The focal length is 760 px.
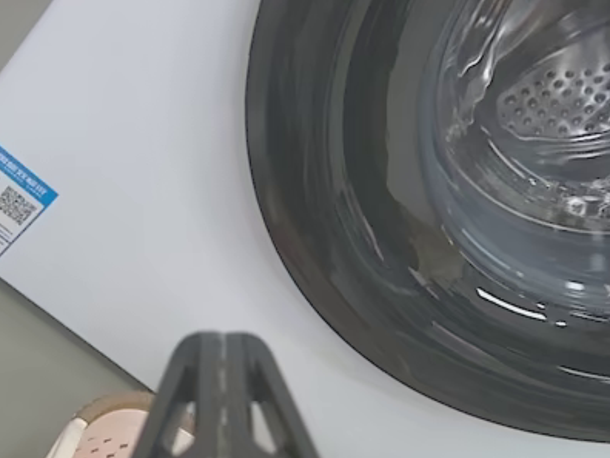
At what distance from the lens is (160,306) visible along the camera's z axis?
584 millimetres

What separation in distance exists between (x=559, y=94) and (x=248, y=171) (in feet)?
0.638

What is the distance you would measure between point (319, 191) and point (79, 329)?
0.264 meters

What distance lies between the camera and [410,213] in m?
0.496

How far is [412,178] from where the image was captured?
1.586 feet

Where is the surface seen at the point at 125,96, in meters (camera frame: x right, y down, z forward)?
(-0.114, -0.085, 0.469)

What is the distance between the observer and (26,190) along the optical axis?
0.531 metres

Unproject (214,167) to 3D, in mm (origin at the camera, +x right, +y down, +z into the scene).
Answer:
(-60, -41, 494)

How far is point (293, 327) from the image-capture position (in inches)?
22.62

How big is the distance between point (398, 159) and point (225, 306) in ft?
0.606

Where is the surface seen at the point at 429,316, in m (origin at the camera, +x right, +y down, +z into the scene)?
(0.085, 0.060, 0.531)

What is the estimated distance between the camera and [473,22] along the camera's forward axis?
430mm

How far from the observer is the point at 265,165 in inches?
18.28

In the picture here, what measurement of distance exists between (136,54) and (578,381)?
0.373 m

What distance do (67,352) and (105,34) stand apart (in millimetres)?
296

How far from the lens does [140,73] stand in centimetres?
45.8

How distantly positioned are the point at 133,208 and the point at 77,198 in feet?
0.136

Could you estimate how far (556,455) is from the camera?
2.029ft
